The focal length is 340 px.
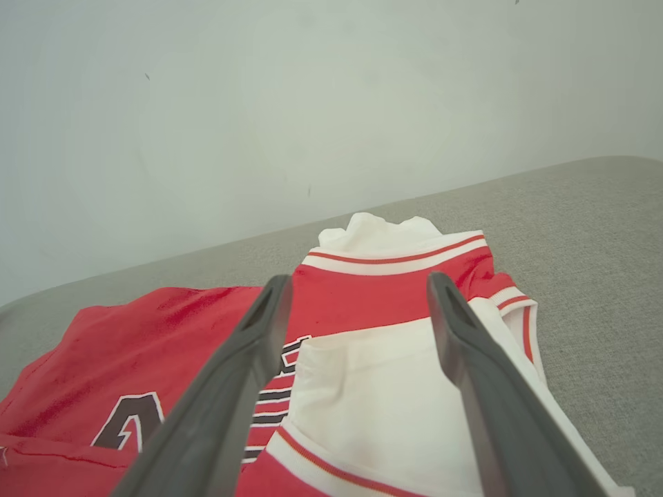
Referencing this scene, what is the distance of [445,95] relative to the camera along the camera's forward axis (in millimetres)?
528

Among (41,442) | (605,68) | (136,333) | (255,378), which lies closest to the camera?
(255,378)

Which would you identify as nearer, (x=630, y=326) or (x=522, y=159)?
(x=630, y=326)

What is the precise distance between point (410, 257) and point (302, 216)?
398mm

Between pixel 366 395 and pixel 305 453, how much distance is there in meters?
0.04

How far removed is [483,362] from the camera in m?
0.07

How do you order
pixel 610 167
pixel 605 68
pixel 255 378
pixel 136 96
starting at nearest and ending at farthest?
pixel 255 378 < pixel 610 167 < pixel 605 68 < pixel 136 96

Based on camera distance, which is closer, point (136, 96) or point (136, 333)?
point (136, 333)

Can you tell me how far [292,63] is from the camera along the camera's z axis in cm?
54.2

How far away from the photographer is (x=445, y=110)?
1.759 ft

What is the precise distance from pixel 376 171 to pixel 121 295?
1.359 ft

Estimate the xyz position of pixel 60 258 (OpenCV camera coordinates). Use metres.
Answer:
(-0.562, 0.022, 0.755)

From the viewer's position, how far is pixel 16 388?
0.29 meters

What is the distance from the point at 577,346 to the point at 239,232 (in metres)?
0.60

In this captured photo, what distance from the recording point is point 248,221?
0.66 meters

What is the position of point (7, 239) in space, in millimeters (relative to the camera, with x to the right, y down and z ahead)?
(-665, -18, 749)

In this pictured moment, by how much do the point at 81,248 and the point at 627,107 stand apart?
1030 millimetres

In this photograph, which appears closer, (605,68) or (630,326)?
(630,326)

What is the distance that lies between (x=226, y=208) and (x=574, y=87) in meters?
0.62

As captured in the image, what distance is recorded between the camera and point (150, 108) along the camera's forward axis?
59.9 cm

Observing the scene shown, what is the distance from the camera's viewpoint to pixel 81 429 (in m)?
0.24

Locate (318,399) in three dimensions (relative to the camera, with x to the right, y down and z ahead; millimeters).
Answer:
(-7, 83, 182)

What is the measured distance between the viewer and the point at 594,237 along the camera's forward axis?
0.25 metres
